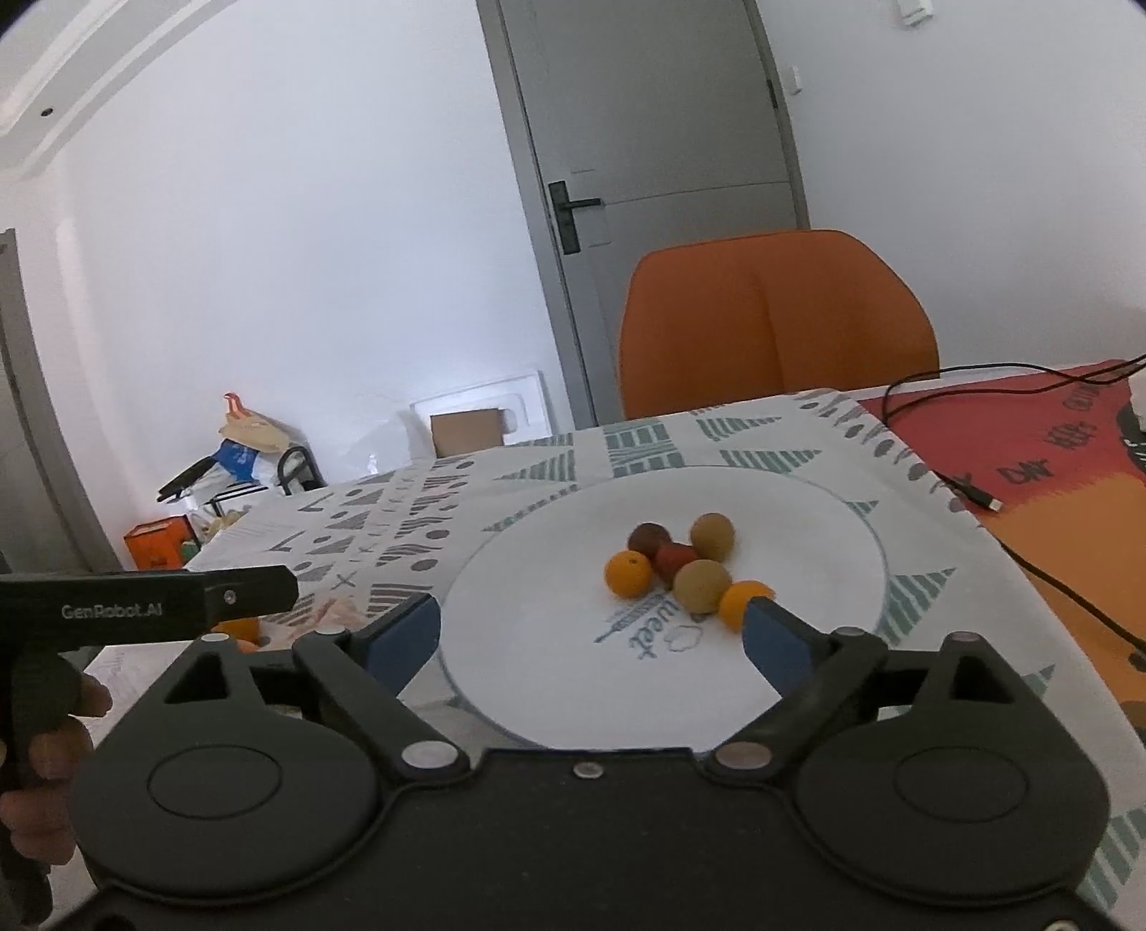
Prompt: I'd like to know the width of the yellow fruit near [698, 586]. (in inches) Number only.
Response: 0.9

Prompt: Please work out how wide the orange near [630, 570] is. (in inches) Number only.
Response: 1.0

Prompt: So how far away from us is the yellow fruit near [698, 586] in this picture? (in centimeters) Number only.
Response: 24.2

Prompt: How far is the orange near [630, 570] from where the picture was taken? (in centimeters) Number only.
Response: 26.7

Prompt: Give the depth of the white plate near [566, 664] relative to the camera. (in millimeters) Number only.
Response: 238

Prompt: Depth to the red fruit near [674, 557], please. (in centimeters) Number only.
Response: 26.8

